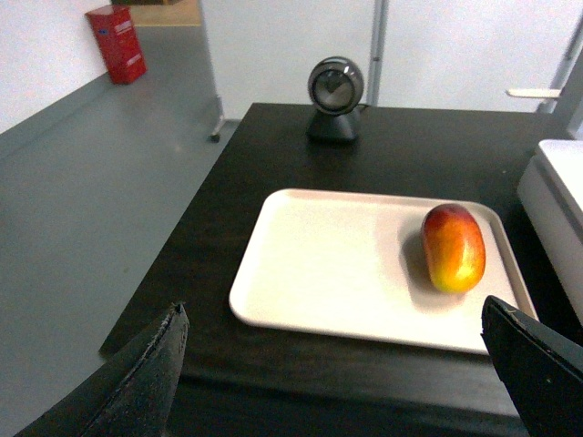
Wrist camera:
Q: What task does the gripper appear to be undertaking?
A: Apparently reaching to pick up the mango
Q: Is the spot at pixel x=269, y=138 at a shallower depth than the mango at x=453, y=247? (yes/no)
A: No
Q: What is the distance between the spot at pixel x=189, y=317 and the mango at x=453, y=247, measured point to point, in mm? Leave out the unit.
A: 275
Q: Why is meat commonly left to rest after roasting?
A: Resting allows the juices to redistribute, so that less liquid is lost when the meat is carved.
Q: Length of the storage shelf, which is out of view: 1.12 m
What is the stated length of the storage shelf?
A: 1.12 m
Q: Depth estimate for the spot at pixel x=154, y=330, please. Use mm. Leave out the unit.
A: 87
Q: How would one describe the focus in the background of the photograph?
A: Slightly soft and blurred
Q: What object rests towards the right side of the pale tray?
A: A mango
